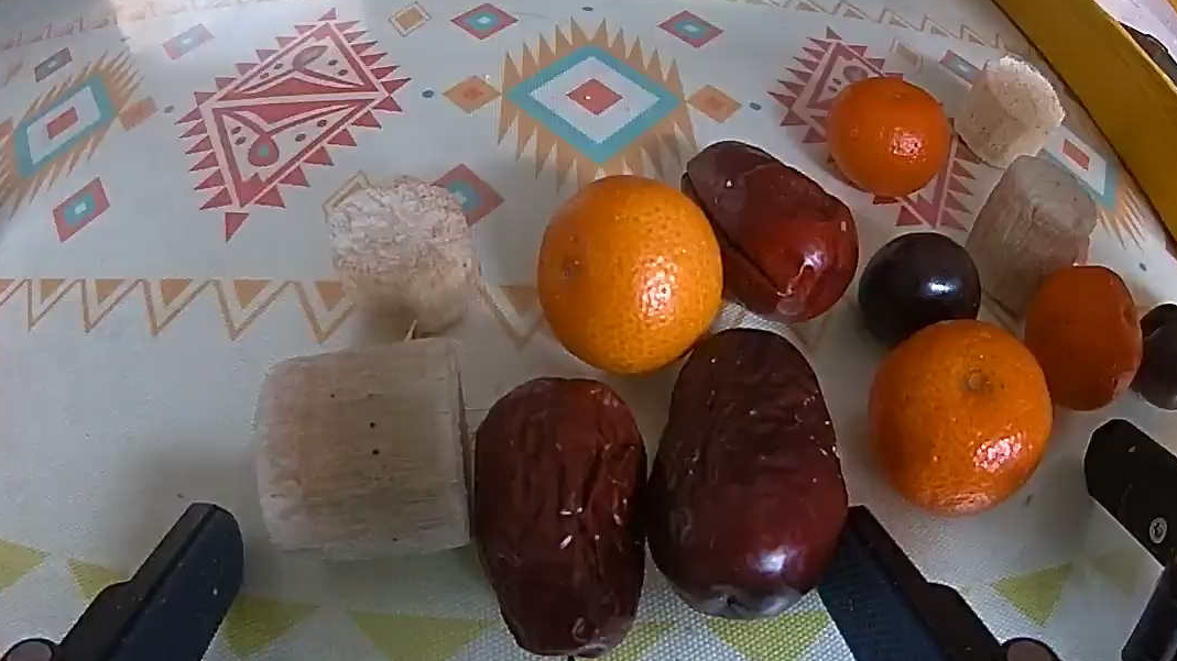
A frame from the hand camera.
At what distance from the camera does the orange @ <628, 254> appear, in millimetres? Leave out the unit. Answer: 111
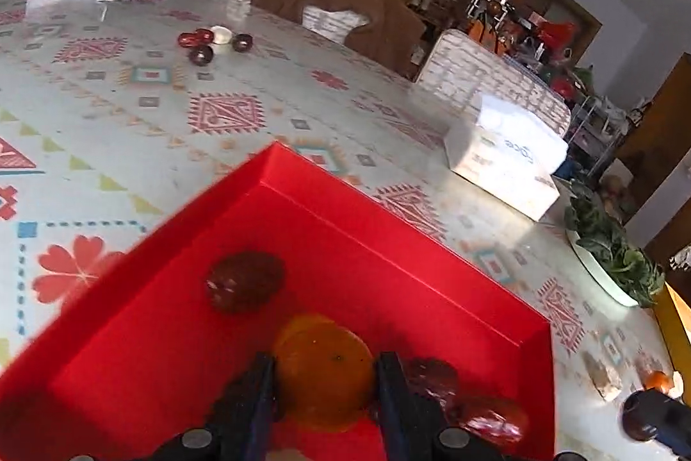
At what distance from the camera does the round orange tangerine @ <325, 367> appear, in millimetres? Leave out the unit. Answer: 111
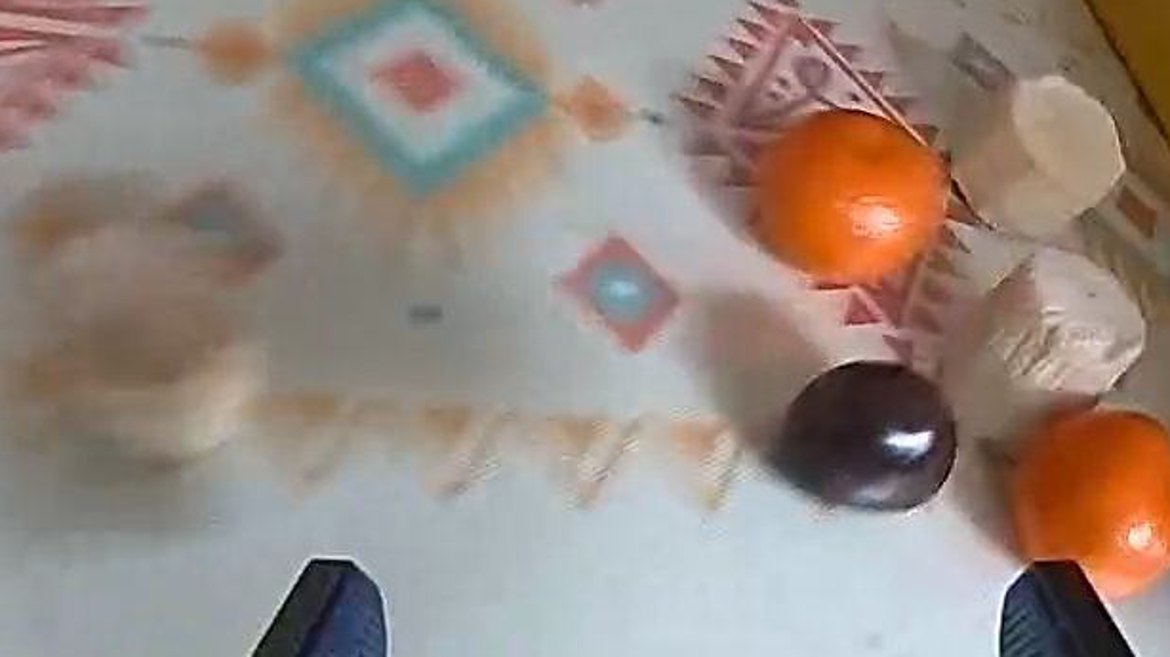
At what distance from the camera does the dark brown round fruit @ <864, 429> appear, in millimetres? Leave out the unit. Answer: 179
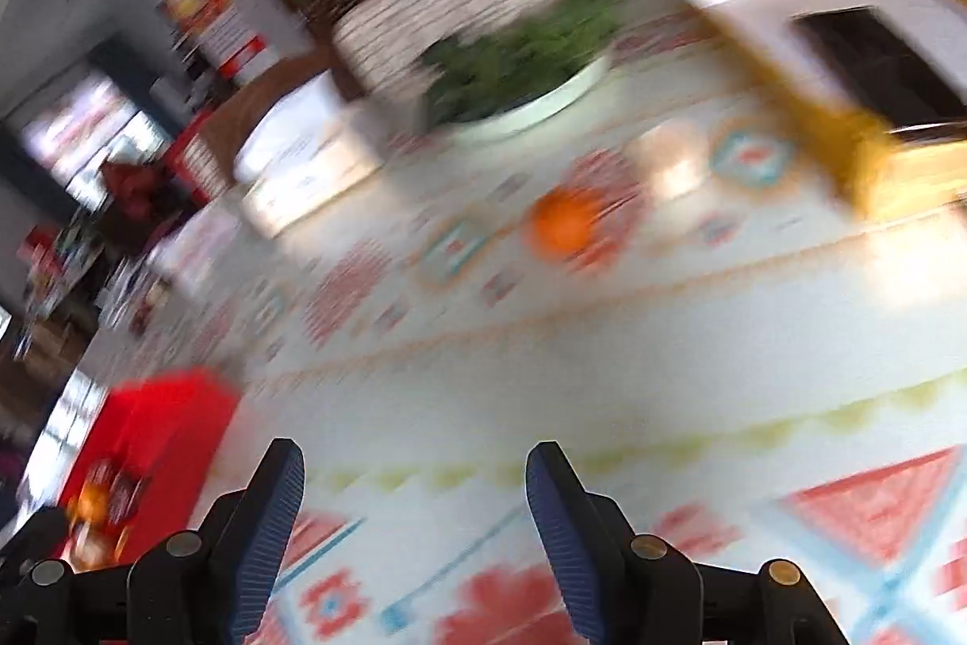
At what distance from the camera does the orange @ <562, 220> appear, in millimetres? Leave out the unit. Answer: 215
